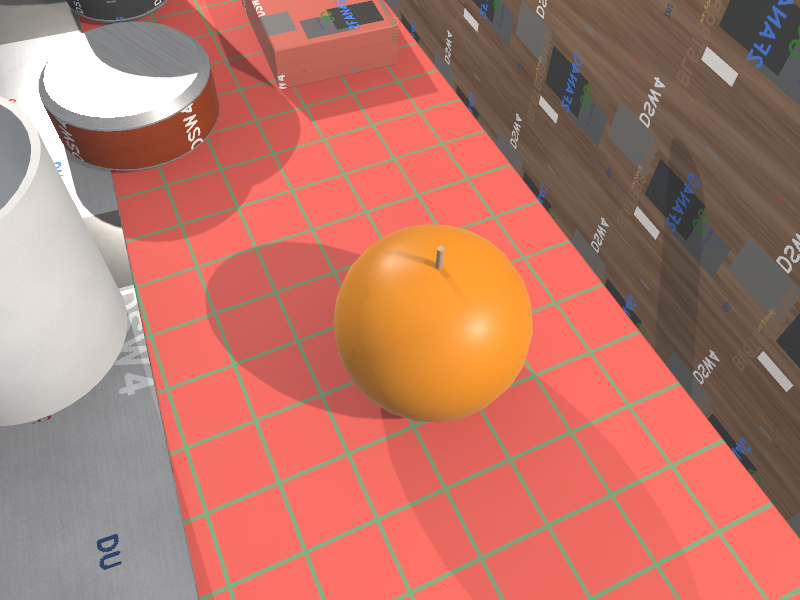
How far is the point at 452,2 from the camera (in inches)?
32.25

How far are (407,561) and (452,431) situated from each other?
0.180ft

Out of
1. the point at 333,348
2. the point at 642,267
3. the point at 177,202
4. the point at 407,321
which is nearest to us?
the point at 407,321

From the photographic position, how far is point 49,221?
23.9 centimetres

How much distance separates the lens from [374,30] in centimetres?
40.2

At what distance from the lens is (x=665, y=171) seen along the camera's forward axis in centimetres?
58.0

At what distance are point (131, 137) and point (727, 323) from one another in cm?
46.6

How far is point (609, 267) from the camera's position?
27.72 inches

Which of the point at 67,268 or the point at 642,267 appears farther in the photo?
the point at 642,267

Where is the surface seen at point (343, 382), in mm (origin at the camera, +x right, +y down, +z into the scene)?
(-24, 35, 302)

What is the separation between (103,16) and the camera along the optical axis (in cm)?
43.0

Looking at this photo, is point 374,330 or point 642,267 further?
point 642,267

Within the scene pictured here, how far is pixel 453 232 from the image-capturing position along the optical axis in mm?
265

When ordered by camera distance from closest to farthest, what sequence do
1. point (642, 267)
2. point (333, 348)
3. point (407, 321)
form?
point (407, 321) < point (333, 348) < point (642, 267)

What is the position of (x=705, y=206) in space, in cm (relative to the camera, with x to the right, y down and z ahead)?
(23.7, -7.2, 55.1)

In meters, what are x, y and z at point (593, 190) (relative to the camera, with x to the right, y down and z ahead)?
(0.186, -0.105, 0.684)

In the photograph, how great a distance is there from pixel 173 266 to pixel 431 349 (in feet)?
0.505

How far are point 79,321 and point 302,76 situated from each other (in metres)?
0.205

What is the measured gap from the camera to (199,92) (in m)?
0.356

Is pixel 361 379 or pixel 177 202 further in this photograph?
pixel 177 202

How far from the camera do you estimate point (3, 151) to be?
0.889 ft

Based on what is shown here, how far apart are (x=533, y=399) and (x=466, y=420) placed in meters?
0.031

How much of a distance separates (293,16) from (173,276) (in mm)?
174
